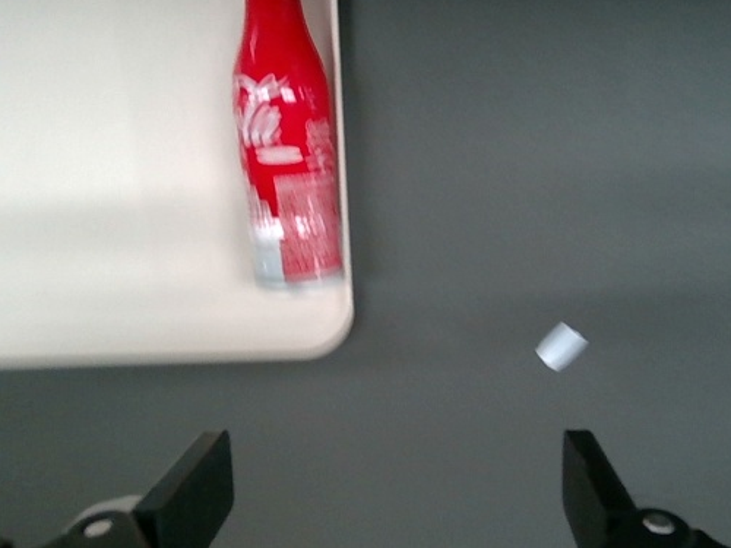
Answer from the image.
Input: Real-world size check: is the bottle or the small white scrap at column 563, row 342 larger?
Output: the bottle
Input: For the bottle to reach the small white scrap, which vertical direction in the image does it need to move?
Output: down
Input: Looking at the picture, would you say the small white scrap is left or right of the bottle?
Output: right
